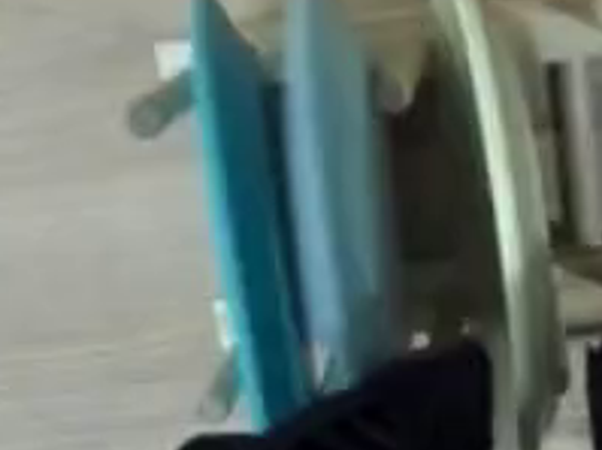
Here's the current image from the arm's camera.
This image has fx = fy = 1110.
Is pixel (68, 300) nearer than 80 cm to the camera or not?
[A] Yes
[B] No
[A] Yes
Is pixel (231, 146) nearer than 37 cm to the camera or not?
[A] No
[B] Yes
[B] Yes
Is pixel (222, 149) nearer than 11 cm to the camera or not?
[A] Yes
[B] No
[B] No
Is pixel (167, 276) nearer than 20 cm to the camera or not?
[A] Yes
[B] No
[B] No
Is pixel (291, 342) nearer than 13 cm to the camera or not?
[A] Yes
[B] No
[B] No
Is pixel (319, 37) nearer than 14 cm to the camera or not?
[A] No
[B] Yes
[A] No
